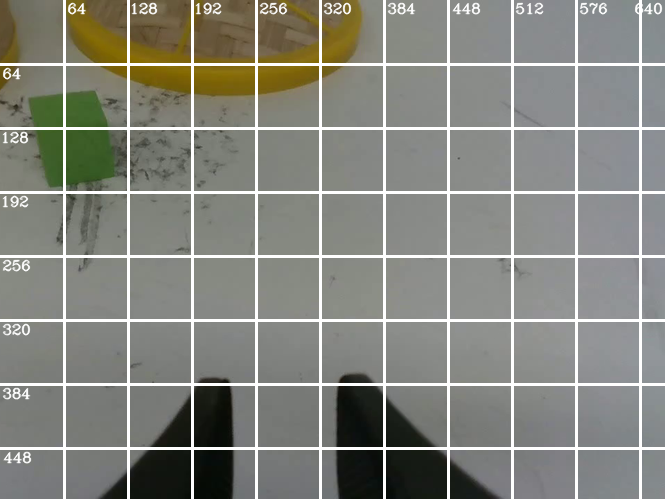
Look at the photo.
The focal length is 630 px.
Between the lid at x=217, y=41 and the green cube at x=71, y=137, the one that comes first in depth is the green cube.
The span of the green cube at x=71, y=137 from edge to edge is 3.6 centimeters.
